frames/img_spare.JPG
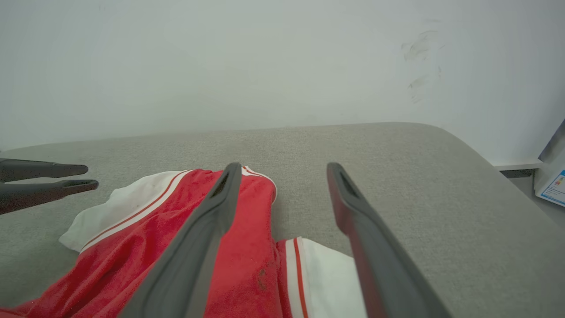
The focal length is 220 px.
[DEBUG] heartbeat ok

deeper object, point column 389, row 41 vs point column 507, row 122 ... point column 507, row 122
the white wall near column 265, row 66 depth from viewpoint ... 21.2 inches
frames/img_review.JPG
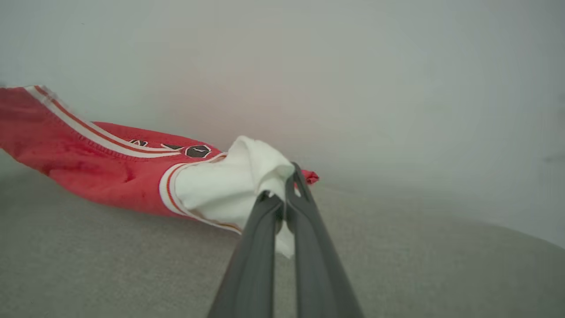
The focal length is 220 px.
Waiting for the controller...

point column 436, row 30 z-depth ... 10.4 inches
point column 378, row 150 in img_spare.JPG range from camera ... 14.0 inches
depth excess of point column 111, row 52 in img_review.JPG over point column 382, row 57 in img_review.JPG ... 3.8 inches
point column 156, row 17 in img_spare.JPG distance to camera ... 18.8 inches
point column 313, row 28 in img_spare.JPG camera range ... 19.2 inches
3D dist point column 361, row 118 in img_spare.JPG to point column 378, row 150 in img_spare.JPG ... 11.3 inches
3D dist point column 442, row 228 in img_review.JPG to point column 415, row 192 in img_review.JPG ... 6.8 inches
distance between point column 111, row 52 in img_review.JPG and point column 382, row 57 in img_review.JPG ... 18.7 inches
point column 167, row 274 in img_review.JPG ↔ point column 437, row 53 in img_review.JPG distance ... 15.9 inches
